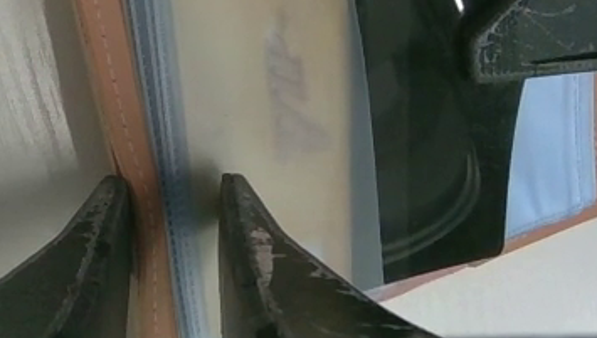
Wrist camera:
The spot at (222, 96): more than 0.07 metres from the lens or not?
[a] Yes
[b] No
[a] Yes
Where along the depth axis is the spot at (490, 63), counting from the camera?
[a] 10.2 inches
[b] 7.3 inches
[b] 7.3 inches
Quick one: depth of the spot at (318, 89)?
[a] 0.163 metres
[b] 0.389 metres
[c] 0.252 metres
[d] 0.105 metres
[a] 0.163 metres
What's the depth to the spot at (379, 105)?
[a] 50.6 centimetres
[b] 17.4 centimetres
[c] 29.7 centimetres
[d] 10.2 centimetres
[b] 17.4 centimetres
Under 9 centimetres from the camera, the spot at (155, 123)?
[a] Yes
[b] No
[b] No
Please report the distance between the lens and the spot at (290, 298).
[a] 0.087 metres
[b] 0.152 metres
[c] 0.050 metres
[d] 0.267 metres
[a] 0.087 metres
